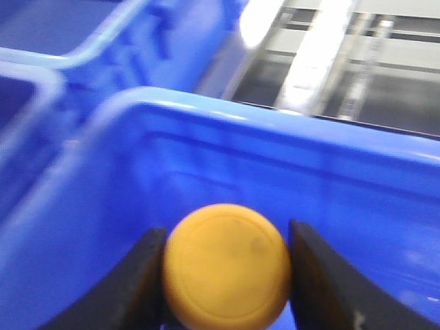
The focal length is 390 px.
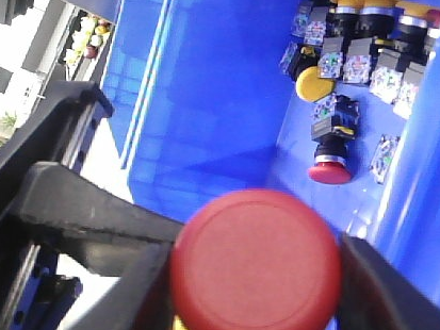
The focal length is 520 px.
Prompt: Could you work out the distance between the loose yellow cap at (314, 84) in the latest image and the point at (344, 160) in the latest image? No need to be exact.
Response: approximately 88 mm

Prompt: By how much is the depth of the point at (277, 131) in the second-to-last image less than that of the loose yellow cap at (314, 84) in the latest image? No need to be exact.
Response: 278 mm

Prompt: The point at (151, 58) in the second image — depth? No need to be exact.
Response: approximately 570 mm

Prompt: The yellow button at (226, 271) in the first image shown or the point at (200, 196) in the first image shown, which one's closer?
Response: the yellow button at (226, 271) in the first image shown

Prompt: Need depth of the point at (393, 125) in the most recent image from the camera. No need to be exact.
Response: approximately 414 mm

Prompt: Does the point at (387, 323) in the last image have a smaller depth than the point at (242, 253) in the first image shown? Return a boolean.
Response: true

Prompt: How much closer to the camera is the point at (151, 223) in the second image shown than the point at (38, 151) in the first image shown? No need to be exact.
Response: 103 mm

